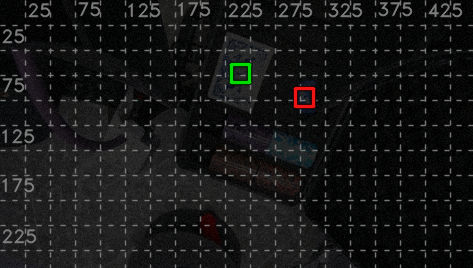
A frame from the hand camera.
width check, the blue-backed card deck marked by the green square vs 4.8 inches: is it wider No
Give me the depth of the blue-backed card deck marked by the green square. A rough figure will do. 13 inches
